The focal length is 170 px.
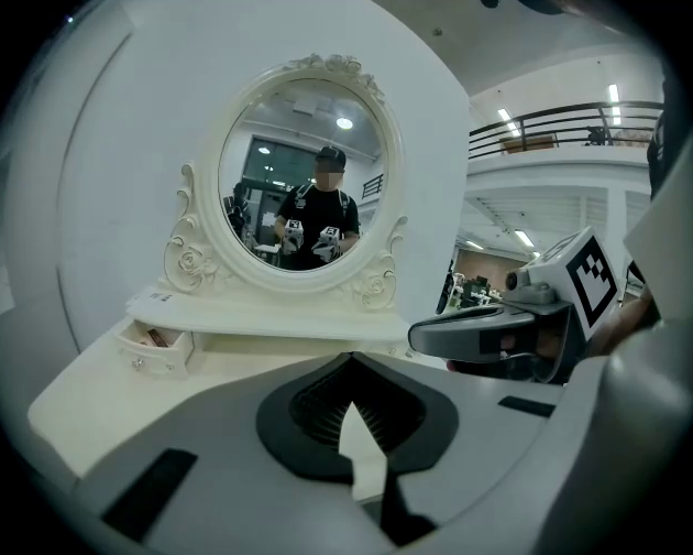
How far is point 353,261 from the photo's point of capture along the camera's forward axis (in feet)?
1.521

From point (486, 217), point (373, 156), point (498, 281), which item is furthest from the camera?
point (498, 281)

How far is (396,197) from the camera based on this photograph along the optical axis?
457 millimetres

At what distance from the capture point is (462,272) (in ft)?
14.664

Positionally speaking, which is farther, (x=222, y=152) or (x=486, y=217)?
(x=486, y=217)

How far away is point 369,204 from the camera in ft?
1.565

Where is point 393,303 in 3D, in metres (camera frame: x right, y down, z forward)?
(0.159, 0.088, 0.548)

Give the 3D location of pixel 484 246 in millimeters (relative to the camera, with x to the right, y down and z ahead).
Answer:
(4048, -911, 4002)

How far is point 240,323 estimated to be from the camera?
0.313 m

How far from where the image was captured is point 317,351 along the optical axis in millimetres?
427

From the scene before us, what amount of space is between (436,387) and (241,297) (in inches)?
17.76

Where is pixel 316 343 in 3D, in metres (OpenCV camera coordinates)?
(-0.087, 0.190, 0.459)

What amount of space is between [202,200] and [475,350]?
0.521 m

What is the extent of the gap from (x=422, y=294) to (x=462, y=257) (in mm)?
5142

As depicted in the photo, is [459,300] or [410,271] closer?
[410,271]

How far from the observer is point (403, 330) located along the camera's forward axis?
46.3 cm

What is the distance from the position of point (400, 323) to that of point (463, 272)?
5227 mm

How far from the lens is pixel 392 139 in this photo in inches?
15.52

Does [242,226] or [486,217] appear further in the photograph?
[486,217]

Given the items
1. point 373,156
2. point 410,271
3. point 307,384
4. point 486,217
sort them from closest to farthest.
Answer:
point 307,384, point 373,156, point 410,271, point 486,217

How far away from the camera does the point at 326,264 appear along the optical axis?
1.512 feet

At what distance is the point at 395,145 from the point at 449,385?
562 mm

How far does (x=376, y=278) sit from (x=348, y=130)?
0.457 m
